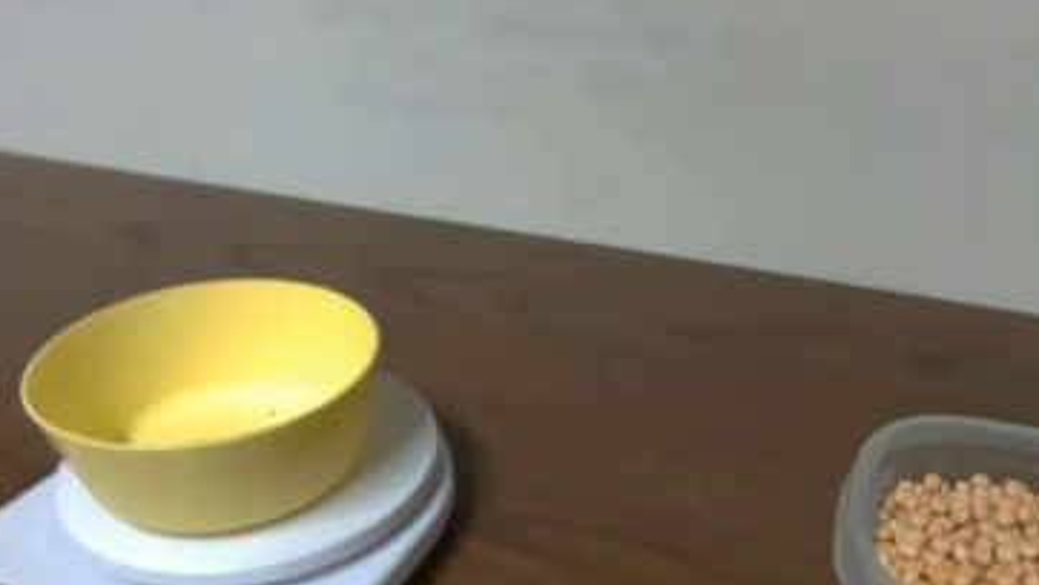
Width of the pale yellow bowl at x=196, y=394 please.
Answer:
Approx. 11.0 centimetres.
How far is the pale yellow bowl at x=196, y=394 from where the picture was taken?
Answer:
Approx. 37.0 centimetres.
